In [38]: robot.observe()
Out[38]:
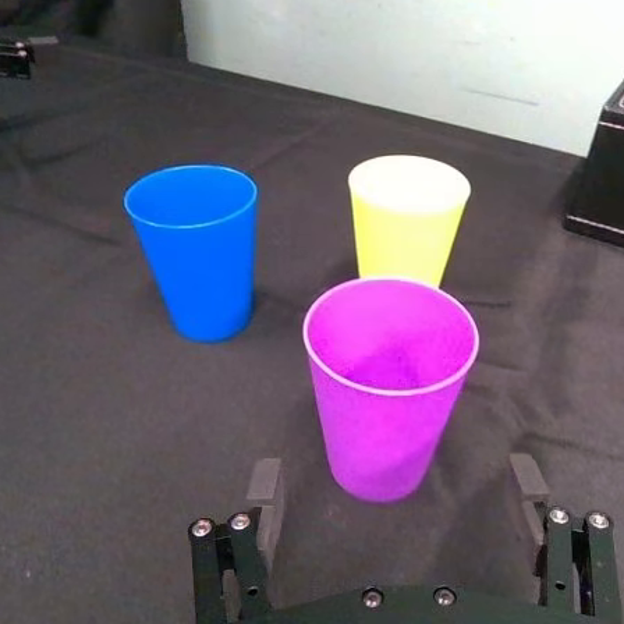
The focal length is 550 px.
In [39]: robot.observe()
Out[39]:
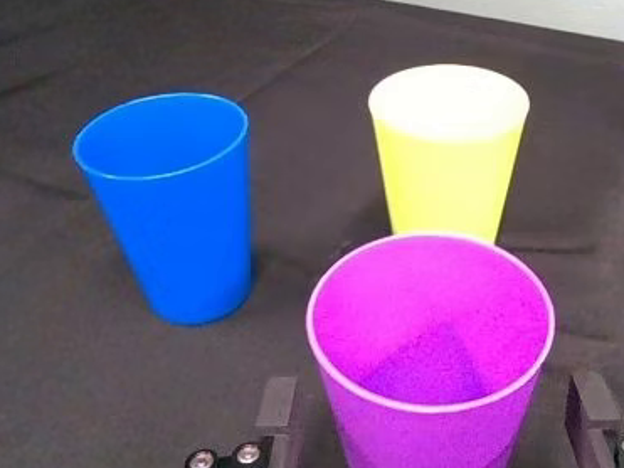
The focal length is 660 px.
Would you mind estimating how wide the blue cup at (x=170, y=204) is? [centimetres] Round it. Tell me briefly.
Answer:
It measures about 5 cm.
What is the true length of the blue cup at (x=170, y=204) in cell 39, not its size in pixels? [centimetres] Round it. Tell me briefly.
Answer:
Best guess, 9 cm.
